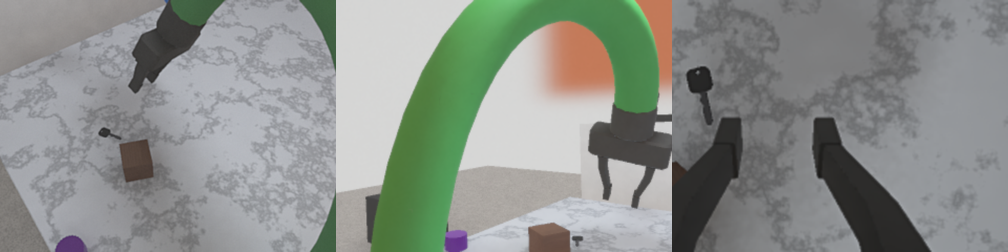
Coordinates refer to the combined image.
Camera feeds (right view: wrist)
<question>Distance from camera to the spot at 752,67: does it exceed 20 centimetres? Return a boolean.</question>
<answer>True</answer>
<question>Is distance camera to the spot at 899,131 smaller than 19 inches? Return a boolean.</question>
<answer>True</answer>
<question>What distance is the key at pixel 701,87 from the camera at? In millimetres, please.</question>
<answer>It's 255 millimetres away.</answer>
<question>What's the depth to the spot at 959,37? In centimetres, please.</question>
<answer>I'd estimate 25.3 centimetres.</answer>
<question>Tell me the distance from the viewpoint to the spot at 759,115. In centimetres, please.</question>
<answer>Depth: 26.1 centimetres.</answer>
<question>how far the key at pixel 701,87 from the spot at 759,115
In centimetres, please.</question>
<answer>5.5 centimetres</answer>
